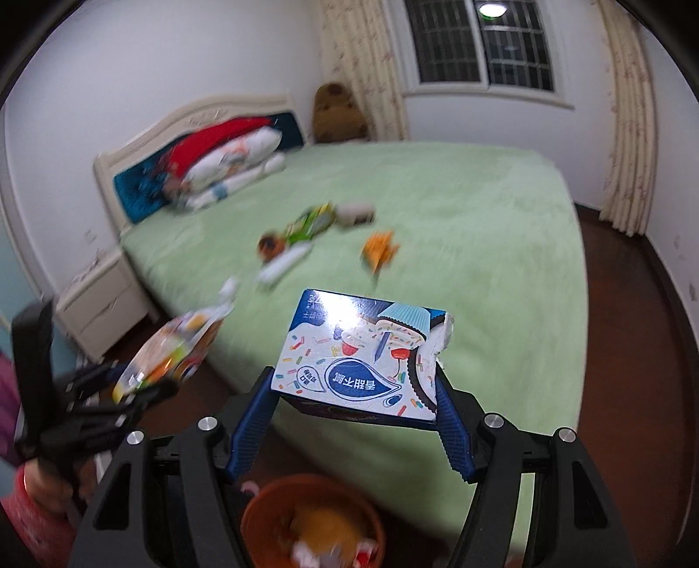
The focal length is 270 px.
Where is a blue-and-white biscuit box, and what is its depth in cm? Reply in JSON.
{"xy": [363, 358], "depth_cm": 11.2}
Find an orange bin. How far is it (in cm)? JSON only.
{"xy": [262, 516], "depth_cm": 36.0}
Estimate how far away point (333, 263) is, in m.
0.43
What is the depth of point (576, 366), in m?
0.23
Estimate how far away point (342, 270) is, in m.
0.41
